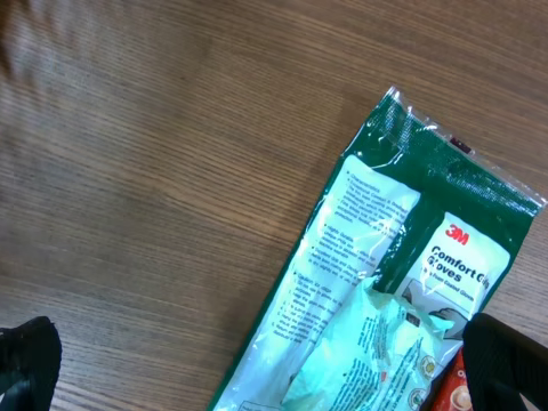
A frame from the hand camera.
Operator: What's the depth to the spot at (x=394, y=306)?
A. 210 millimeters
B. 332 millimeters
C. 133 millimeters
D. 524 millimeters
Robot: A
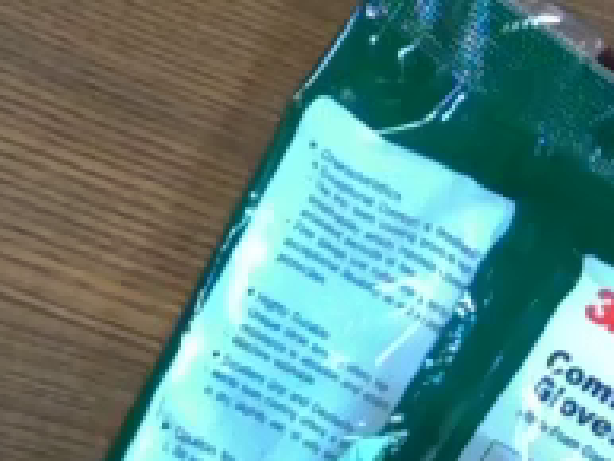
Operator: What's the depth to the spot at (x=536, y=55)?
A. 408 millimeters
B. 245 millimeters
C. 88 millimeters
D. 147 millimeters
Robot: B
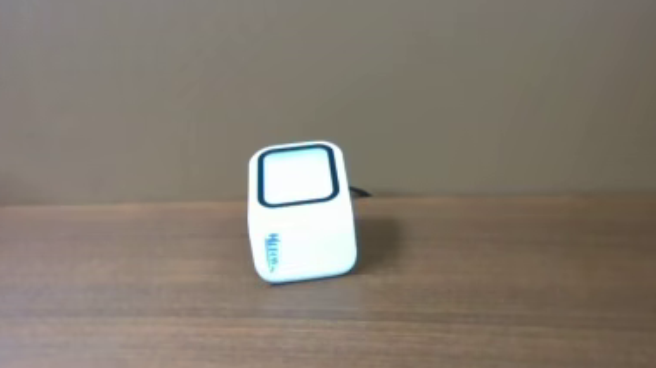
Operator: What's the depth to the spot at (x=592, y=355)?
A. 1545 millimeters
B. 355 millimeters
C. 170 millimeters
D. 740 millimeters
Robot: B
